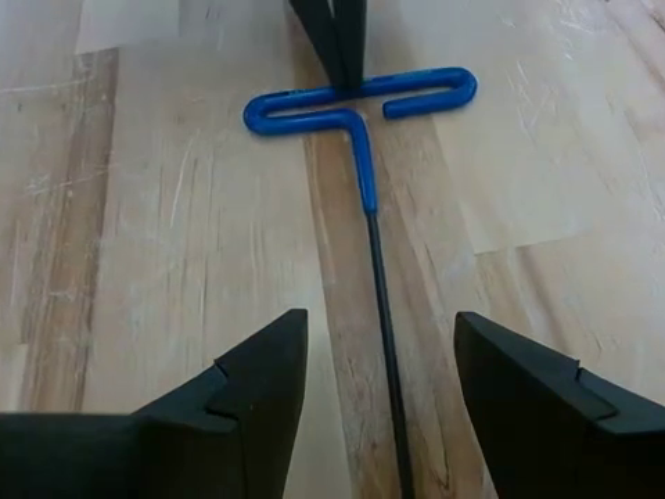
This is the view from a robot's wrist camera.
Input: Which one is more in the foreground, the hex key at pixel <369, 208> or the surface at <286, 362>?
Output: the surface at <286, 362>
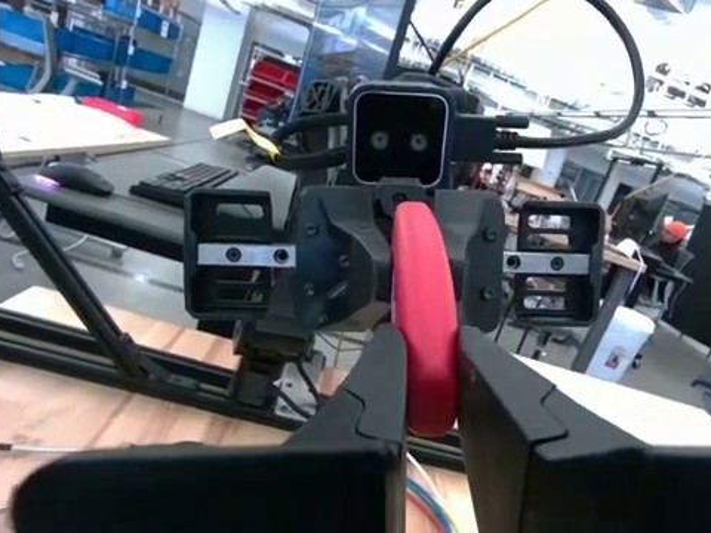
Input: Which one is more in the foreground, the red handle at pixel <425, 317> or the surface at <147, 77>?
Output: the red handle at pixel <425, 317>
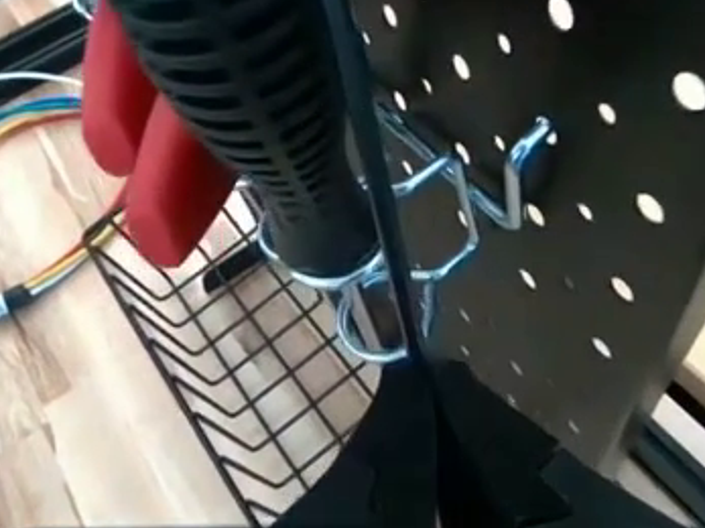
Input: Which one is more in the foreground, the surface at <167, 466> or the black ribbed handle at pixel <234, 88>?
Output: the black ribbed handle at pixel <234, 88>
